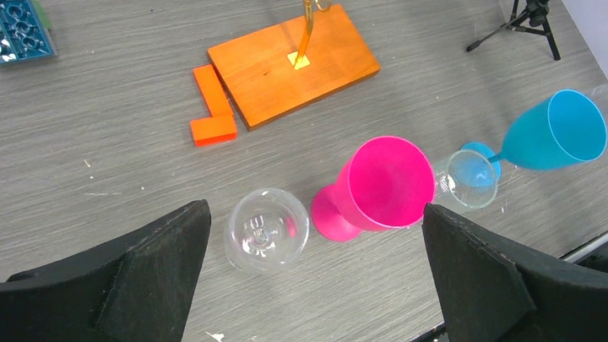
the pink cup near (377,198) distance along gripper axis (metres): 0.147
sideways offset of the pink cup near (377,198) from fingertips (metres; count right as positive): 0.065
